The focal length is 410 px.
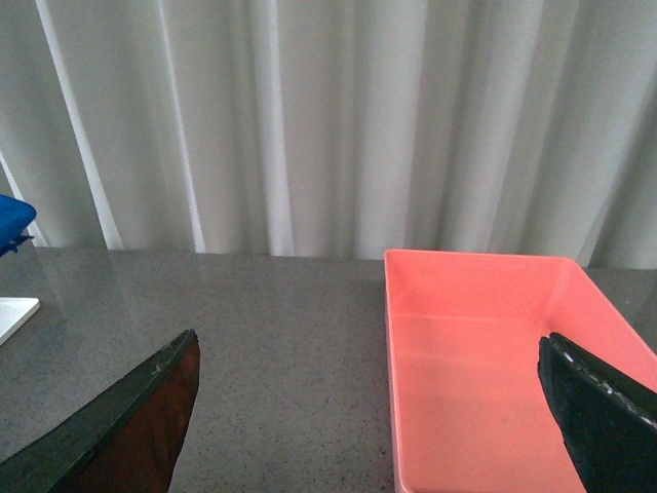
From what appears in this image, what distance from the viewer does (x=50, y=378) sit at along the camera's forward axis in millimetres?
478

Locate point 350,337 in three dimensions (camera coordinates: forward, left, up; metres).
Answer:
(0.542, -0.029, -0.114)

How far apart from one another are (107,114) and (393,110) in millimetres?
437

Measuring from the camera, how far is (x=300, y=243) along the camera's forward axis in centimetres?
71.7

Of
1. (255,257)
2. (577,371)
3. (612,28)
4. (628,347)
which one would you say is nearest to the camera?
(577,371)

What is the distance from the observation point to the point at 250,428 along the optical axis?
0.419 m

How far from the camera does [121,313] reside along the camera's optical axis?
0.587 metres

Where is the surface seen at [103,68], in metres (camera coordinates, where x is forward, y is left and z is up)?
(0.594, 0.331, 0.269)

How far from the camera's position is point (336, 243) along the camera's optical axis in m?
0.744

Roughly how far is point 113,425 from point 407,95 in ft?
1.912

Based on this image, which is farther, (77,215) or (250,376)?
(77,215)

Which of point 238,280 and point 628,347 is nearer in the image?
point 628,347

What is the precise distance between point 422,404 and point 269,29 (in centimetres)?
50.3

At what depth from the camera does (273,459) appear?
15.35 inches

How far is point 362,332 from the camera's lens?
55.3 cm

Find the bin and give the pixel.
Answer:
(494, 370)

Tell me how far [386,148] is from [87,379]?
0.505m

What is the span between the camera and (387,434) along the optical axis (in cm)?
41.2
